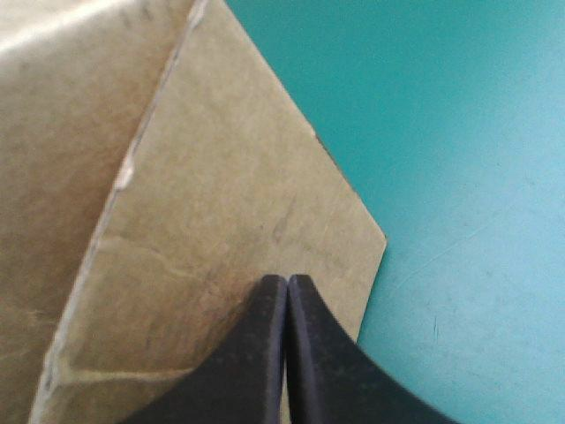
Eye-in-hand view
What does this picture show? A close view of a tan, creased, box-like object on the left against a smooth teal surface, with a dark gripper tip at the bottom.
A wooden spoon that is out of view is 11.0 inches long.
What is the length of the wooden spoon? 11.0 inches
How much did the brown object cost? The photo can't show its price.
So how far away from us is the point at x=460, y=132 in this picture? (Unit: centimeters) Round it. Approx. 26 centimetres.
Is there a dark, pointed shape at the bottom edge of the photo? Yes, there is.
